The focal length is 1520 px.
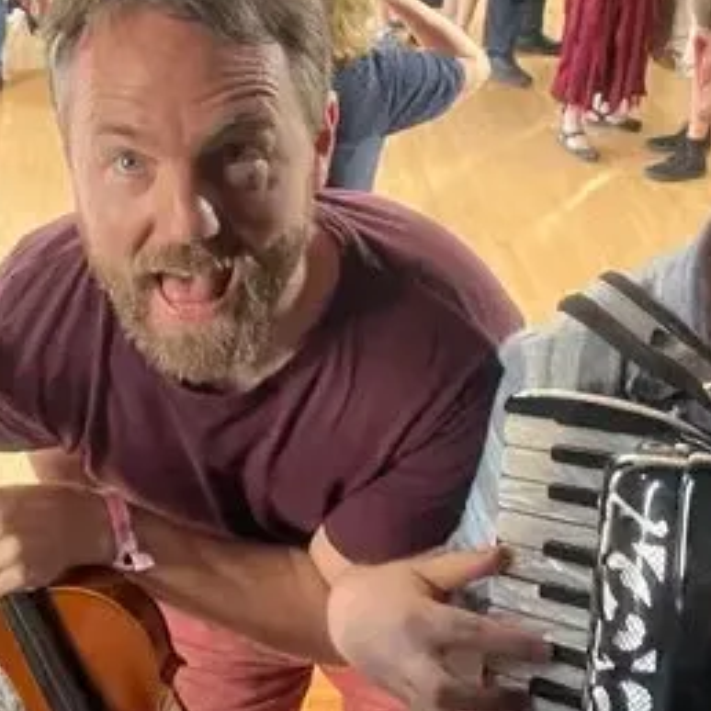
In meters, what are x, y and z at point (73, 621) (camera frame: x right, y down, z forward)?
(-0.33, 0.31, 1.78)

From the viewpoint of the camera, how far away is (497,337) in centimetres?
187

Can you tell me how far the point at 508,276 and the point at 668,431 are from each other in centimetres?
352

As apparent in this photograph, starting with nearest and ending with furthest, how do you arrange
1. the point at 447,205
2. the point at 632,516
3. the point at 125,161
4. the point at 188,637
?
the point at 632,516 < the point at 125,161 < the point at 188,637 < the point at 447,205

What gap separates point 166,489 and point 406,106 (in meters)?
1.38

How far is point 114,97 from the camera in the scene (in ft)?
5.41

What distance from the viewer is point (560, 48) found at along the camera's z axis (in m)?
6.36

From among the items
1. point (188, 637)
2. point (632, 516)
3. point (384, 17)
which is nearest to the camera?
point (632, 516)

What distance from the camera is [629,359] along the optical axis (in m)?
1.49

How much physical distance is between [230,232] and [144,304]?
0.14m

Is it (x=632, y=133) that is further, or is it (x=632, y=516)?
(x=632, y=133)

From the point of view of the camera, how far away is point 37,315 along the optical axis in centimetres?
195

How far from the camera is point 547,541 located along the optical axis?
1406 mm

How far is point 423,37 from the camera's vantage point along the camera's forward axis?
336 centimetres

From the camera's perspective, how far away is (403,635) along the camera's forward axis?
1.56 meters

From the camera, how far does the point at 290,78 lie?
1720 millimetres

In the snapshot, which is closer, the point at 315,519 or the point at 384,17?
the point at 315,519

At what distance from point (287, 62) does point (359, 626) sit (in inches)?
24.7

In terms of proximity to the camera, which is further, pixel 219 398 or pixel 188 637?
pixel 188 637

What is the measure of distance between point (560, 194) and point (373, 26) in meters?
2.50

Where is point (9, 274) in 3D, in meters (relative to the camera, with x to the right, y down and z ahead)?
(-0.46, -0.11, 2.01)

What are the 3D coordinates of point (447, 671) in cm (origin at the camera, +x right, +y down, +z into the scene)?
(8, 29, 148)

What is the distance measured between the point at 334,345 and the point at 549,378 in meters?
0.38
